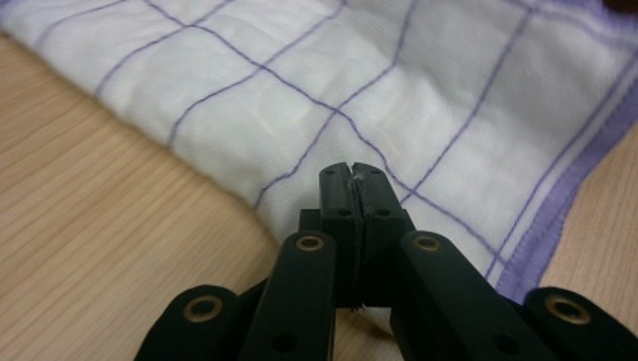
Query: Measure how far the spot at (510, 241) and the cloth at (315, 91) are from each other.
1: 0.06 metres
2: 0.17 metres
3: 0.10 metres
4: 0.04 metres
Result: 3
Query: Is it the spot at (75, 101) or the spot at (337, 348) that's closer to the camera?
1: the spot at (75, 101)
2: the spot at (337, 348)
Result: 2
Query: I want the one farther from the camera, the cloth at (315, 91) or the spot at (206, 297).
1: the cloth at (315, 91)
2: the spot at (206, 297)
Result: 1
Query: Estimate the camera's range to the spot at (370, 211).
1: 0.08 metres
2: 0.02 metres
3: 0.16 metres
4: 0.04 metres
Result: 1
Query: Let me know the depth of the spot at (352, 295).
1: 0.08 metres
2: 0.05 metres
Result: 1
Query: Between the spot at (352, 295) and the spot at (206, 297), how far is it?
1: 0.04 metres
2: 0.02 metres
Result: 1
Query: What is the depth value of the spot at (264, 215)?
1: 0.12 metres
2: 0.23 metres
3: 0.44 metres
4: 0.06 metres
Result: 1
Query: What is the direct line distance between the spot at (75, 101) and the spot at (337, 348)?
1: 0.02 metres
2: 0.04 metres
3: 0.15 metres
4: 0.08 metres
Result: 3
